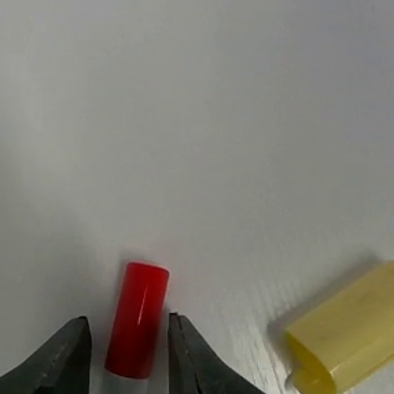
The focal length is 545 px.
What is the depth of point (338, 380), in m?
0.135
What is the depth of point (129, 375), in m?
0.145
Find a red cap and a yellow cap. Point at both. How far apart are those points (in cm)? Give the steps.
Red cap: at (136, 319), depth ≈ 14.5 cm
Yellow cap: at (367, 329), depth ≈ 13.7 cm
Offset across the image ≈ 5.9 cm
Depth offset = 14.5 - 13.7 = 0.8 cm
Straight-line distance = √(offset across the image² + depth offset²) = √(5.9² + 0.8²) = 6.0 cm
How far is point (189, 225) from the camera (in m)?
0.154
